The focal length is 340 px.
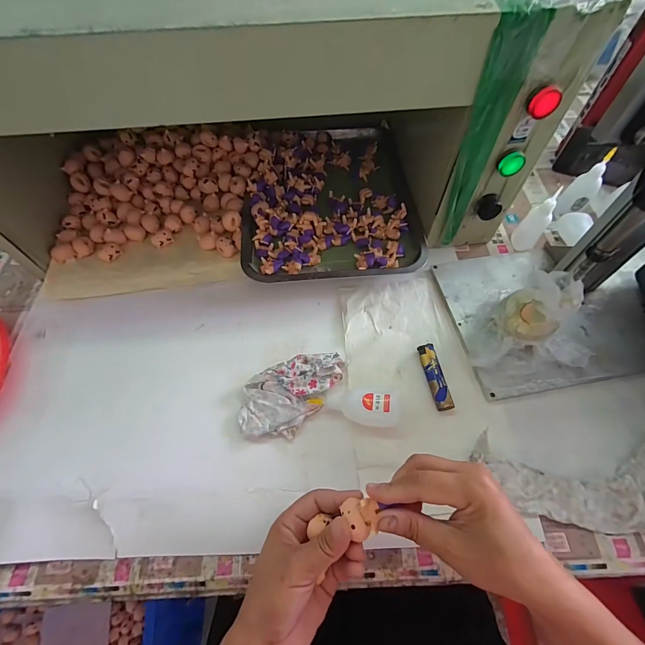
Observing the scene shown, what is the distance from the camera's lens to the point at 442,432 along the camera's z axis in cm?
37.7

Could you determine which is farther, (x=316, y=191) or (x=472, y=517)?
(x=316, y=191)

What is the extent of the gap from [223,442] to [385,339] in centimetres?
23.2

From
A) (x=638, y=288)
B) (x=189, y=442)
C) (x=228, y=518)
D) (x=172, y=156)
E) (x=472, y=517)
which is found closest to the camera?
(x=472, y=517)

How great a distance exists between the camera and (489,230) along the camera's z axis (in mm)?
499

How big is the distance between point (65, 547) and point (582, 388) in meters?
0.57

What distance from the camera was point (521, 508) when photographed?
1.097 feet

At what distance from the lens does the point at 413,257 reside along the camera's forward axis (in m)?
0.48

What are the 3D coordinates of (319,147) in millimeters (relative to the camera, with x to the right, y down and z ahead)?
(-6, -313, 601)

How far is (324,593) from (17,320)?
0.50 meters

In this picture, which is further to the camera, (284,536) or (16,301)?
(16,301)

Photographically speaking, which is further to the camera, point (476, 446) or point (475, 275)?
point (475, 275)

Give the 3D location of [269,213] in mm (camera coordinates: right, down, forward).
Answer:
(-77, -159, 489)

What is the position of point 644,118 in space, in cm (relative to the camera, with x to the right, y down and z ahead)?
(21.0, -13.3, 21.9)

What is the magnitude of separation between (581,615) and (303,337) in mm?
347

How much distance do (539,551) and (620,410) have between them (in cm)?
25.2

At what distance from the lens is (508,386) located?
394mm

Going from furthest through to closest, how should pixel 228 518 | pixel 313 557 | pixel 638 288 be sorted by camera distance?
pixel 638 288 > pixel 228 518 > pixel 313 557

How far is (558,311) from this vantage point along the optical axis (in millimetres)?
335

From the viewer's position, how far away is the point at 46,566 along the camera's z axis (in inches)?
12.62

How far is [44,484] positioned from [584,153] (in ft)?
2.85

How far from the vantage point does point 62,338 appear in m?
0.44

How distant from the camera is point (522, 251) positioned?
0.50 meters
